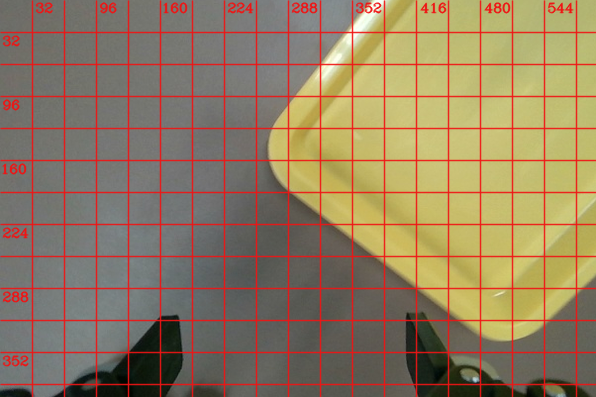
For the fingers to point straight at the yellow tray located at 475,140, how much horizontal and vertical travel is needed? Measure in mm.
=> 132 millimetres right / 75 millimetres up
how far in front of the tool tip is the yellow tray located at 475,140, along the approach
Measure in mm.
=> 138 millimetres
